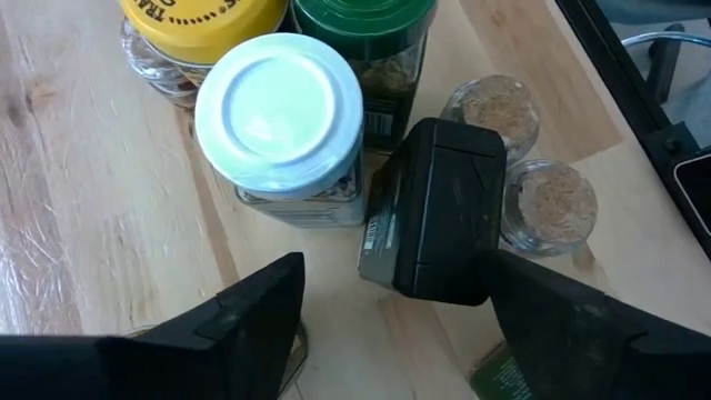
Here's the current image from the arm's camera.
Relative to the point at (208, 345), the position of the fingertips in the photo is higher.
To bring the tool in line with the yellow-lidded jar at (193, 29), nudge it left.
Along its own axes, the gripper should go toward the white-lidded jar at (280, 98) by 3 cm to the left and 5 cm up.
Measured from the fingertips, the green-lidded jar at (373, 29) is 7 cm away.
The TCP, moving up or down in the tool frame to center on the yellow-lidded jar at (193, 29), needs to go 7 cm up.
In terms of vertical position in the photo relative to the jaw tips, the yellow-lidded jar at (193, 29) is further up.
